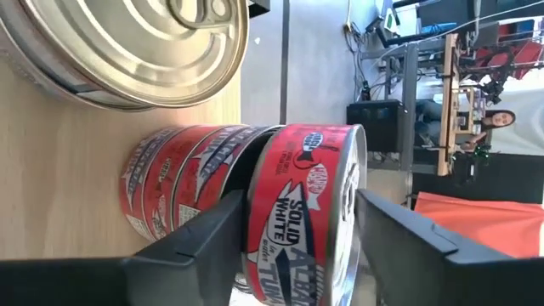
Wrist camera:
(1) What translation of the gripper, in its own frame, lands the fingertips on the larger silver-lidded tin at <128, 46>? Report lengths in centimeters. Format: JSON Count left and down and forward as positive.
Solution: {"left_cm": 6.0, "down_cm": -5.7, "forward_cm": 0.2}
(2) How far apart sideways are the gripper tips and the red solid-white-albacore tin at <302, 213>, and in what direction? Report lengths in centimeters. Format: JSON Positive means left.
Solution: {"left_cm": 0.2}
(3) Camera distance of the red solid-white-albacore tin at <302, 213>? Report lengths in centimeters. Format: JSON
Solution: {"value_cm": 9.1}
